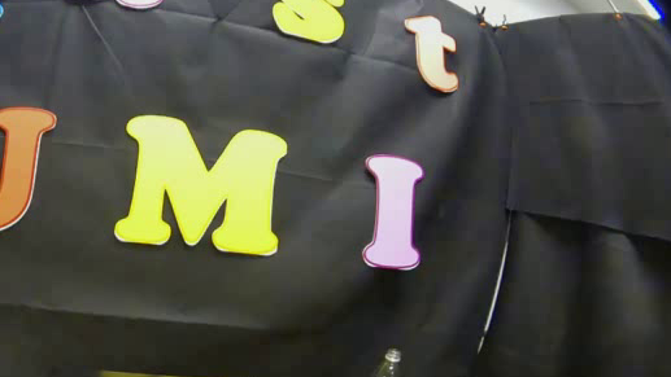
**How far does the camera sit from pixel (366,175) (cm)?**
Its depth is about 97.2 cm.

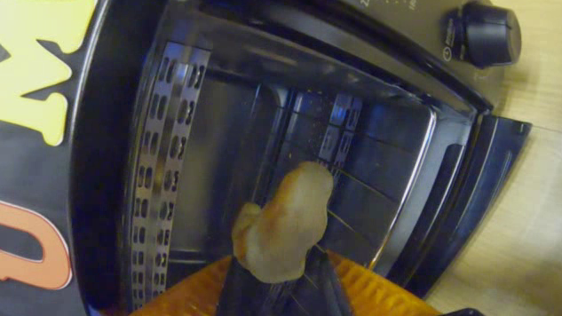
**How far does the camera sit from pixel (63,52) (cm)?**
Its depth is about 41.6 cm.

